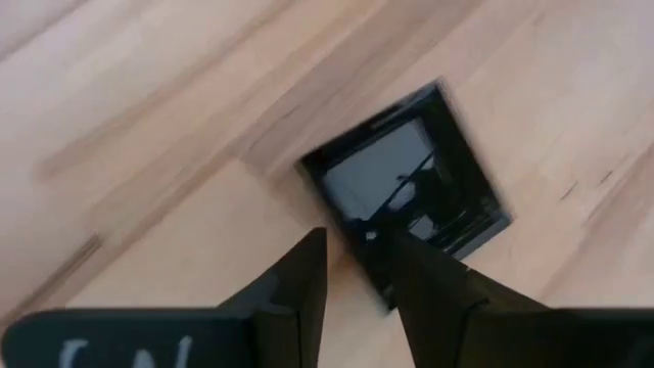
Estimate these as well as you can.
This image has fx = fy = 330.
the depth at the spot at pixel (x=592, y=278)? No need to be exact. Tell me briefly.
Depth: 154 millimetres.
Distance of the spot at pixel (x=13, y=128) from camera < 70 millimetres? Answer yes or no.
no
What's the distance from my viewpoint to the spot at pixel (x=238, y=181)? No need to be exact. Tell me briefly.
Depth: 120 millimetres.
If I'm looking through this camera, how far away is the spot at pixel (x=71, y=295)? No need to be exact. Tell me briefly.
108 millimetres.
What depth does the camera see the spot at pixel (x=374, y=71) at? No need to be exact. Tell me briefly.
Estimated at 133 millimetres.
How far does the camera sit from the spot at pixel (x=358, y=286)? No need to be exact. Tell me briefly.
I'd estimate 129 millimetres.
